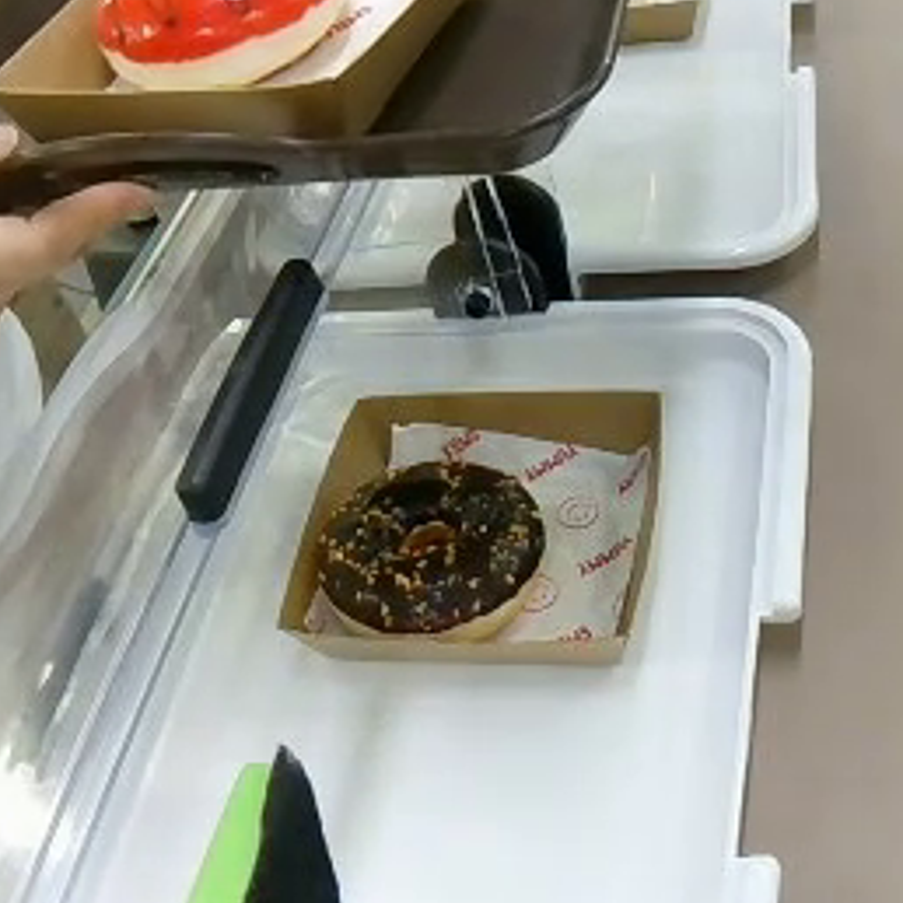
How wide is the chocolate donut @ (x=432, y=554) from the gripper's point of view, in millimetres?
92 millimetres.

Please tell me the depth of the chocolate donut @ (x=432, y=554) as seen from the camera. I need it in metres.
0.506 metres.

